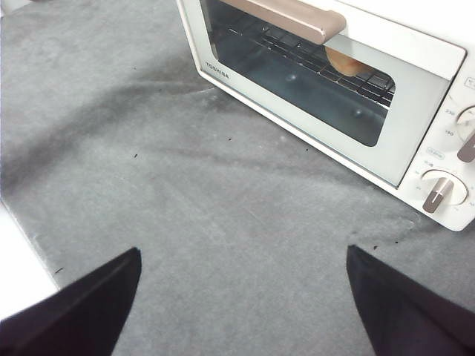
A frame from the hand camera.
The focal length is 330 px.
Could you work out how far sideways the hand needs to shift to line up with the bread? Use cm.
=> About 9 cm to the right, I think.
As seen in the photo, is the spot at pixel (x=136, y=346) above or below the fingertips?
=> The spot at pixel (x=136, y=346) appears below the fingertips in the photo.
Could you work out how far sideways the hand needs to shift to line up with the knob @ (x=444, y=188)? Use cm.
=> About 16 cm to the right, I think.
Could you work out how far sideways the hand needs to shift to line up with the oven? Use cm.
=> About 10 cm to the right, I think.
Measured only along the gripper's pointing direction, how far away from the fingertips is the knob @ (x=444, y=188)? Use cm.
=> That'd be 14 cm.
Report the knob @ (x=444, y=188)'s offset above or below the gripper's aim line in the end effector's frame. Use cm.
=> Shift 3 cm down.
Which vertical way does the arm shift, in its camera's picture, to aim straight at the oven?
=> Go up to aim at the oven.
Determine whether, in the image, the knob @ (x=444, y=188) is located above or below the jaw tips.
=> The knob @ (x=444, y=188) appears above the jaw tips in the image.
